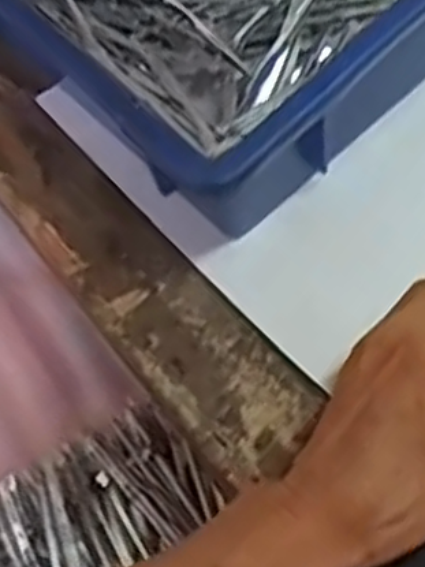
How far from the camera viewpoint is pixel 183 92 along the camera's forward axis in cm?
44.5

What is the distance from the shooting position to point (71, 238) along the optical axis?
0.427 metres

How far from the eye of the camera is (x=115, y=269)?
1.361 ft

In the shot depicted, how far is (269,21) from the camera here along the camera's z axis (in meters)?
0.441

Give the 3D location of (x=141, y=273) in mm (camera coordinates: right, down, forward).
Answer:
(-31, -5, 412)

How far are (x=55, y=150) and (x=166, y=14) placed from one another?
0.091 m

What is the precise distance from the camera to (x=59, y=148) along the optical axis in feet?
1.494

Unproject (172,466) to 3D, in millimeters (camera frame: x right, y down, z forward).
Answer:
(-21, 103, 539)

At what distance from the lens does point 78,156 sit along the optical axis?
1.476ft

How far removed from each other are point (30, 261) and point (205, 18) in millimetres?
210

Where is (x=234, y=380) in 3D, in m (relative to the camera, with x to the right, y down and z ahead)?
(0.010, 0.039, 0.384)

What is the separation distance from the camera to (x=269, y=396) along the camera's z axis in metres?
0.378

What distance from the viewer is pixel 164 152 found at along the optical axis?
36.2 cm

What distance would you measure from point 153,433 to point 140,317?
15.9cm

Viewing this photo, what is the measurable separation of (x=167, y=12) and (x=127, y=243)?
5.13 inches

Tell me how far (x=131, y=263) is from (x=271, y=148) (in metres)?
0.098

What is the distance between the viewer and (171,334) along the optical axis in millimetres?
398
